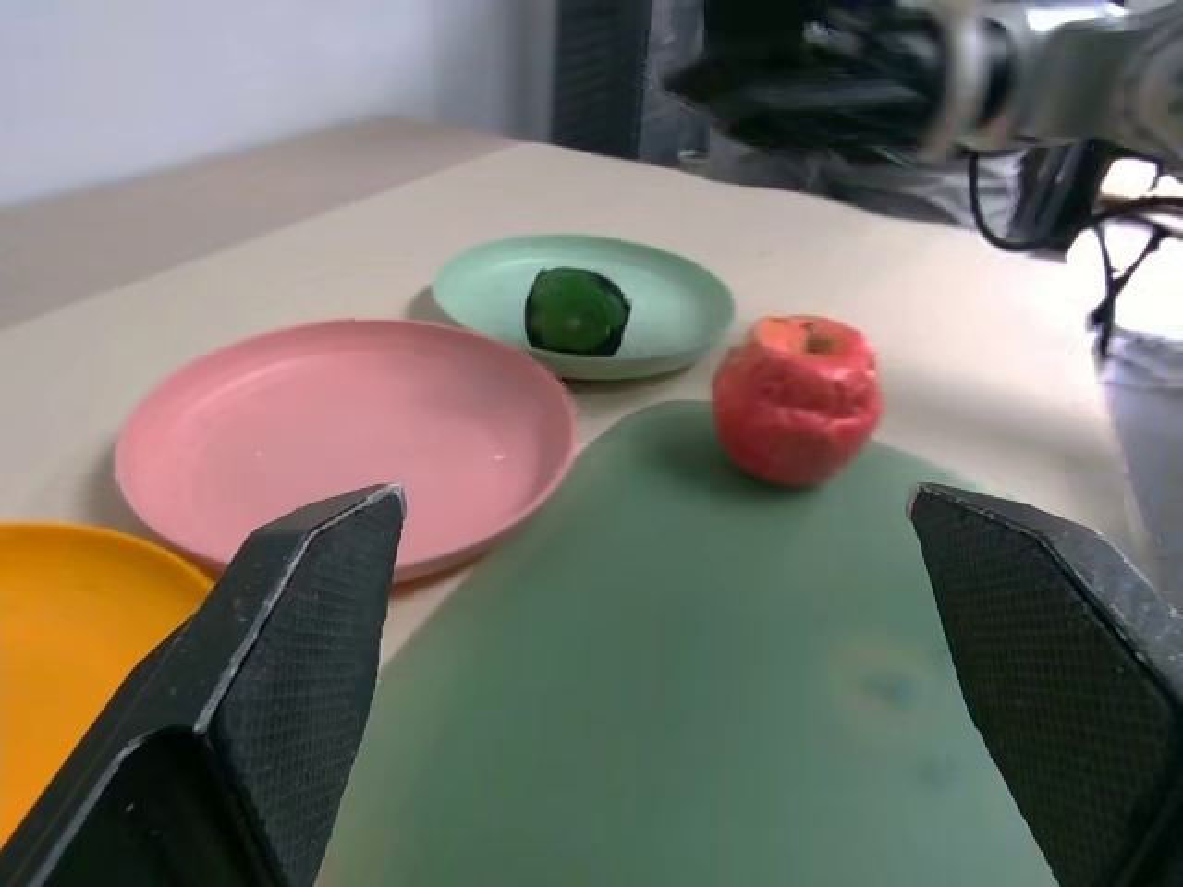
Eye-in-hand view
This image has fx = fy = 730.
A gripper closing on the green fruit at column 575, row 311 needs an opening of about 6 centimetres.
